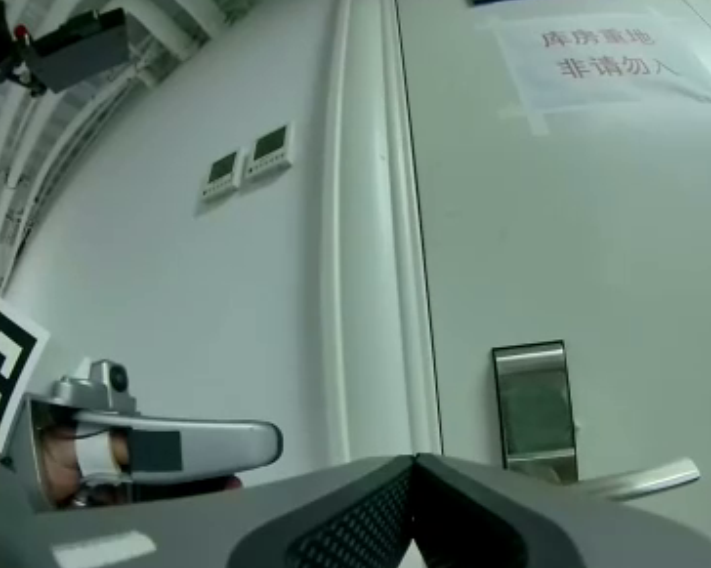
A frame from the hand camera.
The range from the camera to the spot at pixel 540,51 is 30.0 centimeters.
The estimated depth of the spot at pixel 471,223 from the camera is 29.0 centimeters.
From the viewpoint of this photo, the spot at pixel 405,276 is 30.4 centimeters away.
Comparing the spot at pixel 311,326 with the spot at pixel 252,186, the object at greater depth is the spot at pixel 252,186.
